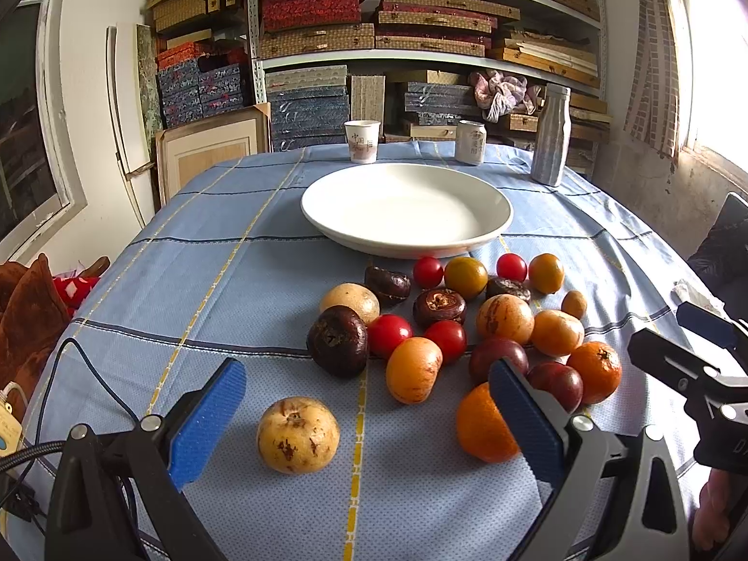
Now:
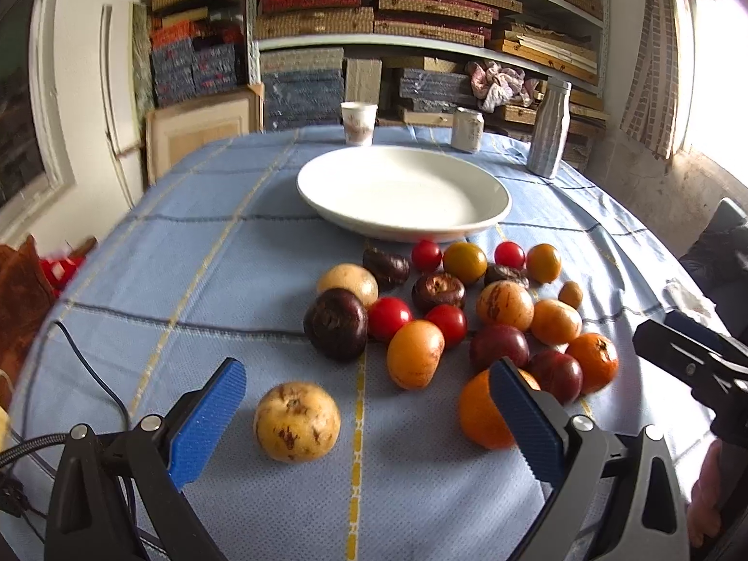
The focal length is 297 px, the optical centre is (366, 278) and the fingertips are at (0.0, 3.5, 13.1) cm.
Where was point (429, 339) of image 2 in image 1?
[427, 354]
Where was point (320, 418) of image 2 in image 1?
[317, 431]
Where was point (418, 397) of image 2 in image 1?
[416, 411]
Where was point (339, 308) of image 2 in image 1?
[340, 326]
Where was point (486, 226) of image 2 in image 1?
[488, 239]
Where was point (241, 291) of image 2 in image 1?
[248, 310]
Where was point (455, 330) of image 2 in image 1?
[454, 345]
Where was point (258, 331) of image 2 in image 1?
[264, 348]
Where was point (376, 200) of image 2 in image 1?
[380, 218]
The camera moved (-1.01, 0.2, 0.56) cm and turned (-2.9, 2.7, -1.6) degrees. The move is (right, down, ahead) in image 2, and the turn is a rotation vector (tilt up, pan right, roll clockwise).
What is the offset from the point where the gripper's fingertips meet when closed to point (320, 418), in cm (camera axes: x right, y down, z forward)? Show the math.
Match in image 1: (317, 431)
Lens distortion: too large to triangulate
Depth by eye ≈ 12.1 cm
Right of the camera ≈ -2.1 cm
Down from the camera ≈ 6.2 cm
Offset = (right, down, depth) - fingertips = (-2.1, 6.2, 12.1) - (0.0, 3.5, 13.1) = (-2.1, 2.7, -1.0) cm
Between the fingers? no
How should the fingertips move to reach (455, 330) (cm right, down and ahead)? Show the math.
Match in image 1: (454, 345)
Lens distortion: small
Without the rotation = (454, 345) rotated by (2.9, -2.7, 1.6) degrees = (437, 331)
Disparity in x = 437 - 455 = -18 px
Pixels from centre = 437 - 366 = 71 px
Depth = (focal length × move right - pixels from centre × move ahead) / disparity = (297 × (-1.01) - 71 × 0.56) / (-18) = (-299.97 - 39.76) / (-18) = -339.73 / (-18) = 18.9 cm
Right of the camera ≈ 5.9 cm
Down from the camera ≈ 3.4 cm
Offset = (right, down, depth) - fingertips = (5.9, 3.4, 18.9) - (0.0, 3.5, 13.1) = (5.9, -0.1, 5.8) cm
Between the fingers? no
